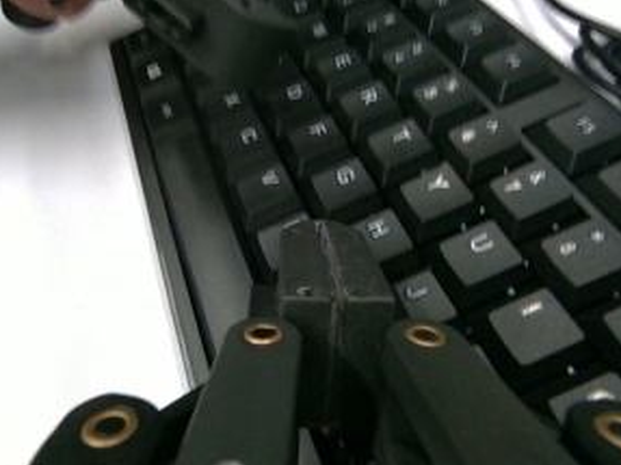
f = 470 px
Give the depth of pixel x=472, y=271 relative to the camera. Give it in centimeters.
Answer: about 11 cm
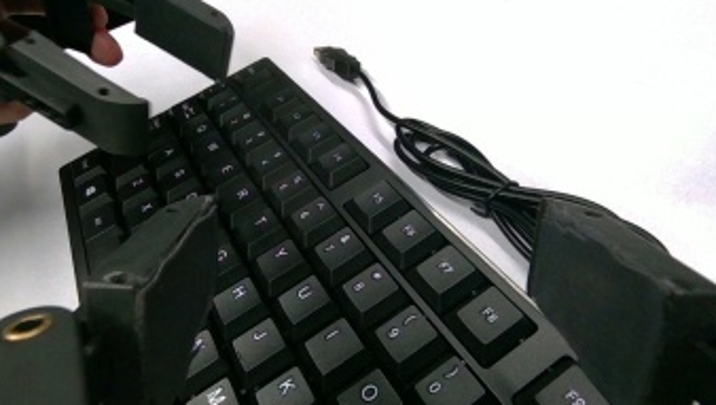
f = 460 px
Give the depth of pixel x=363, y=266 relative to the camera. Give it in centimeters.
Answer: about 15 cm
